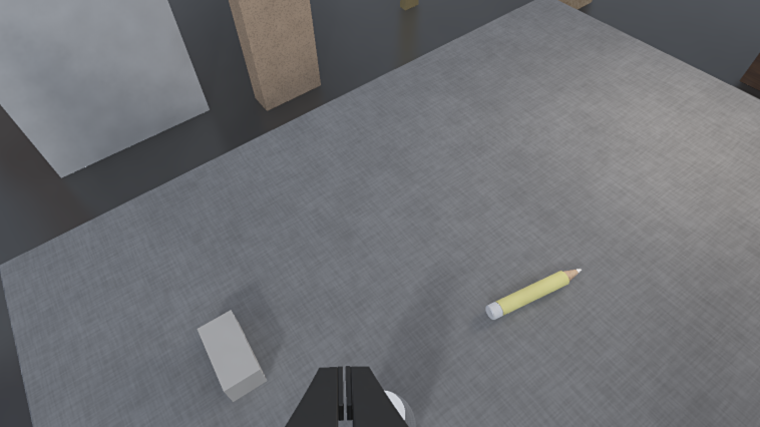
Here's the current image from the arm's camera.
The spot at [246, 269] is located 37.6 cm from the end effector's fingertips.
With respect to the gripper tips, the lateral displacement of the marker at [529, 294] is 19.2 cm to the right.
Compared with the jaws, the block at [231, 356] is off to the left.
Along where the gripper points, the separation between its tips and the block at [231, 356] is 23.7 cm.
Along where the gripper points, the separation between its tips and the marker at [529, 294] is 28.1 cm.
